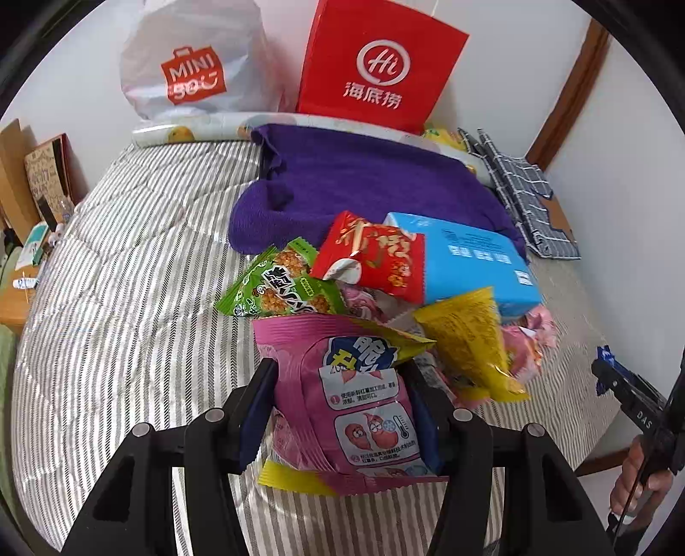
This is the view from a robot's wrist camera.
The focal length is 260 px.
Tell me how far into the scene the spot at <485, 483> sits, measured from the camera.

45 mm.

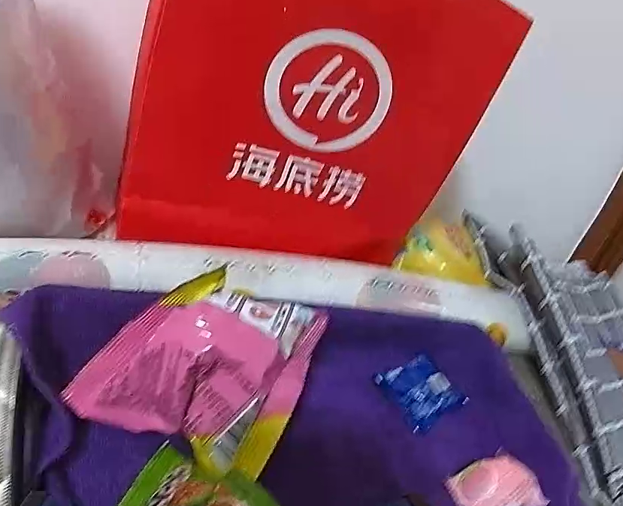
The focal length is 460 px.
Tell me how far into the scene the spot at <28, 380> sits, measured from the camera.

172 mm.

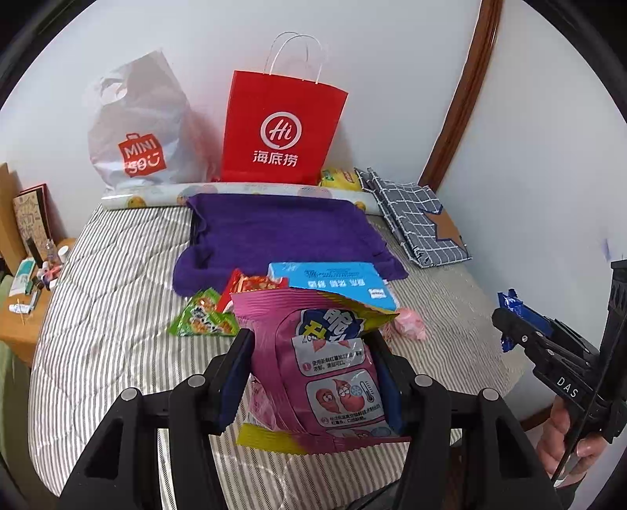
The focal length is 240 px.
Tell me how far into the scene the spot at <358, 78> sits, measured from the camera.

470 mm.

